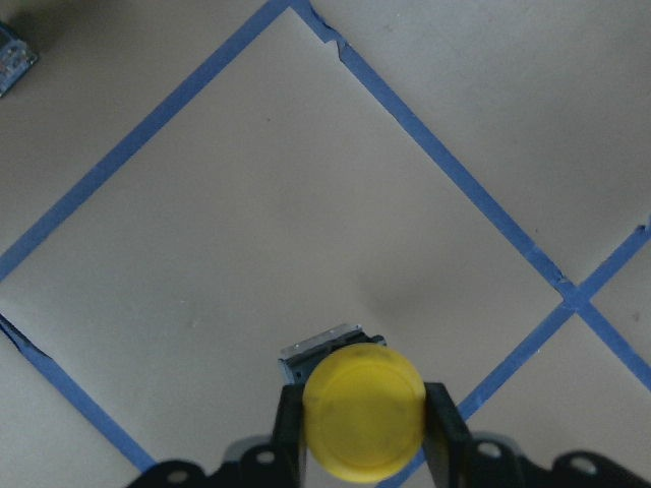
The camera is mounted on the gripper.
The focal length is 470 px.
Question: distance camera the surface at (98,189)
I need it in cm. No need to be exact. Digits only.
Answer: 26

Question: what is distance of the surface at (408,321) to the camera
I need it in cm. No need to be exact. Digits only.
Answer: 27

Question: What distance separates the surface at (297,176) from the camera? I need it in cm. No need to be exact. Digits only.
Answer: 27

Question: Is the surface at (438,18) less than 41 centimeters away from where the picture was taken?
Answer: Yes

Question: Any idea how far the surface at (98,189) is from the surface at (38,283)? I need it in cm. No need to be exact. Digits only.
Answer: 6

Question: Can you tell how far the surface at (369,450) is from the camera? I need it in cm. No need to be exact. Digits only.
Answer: 14

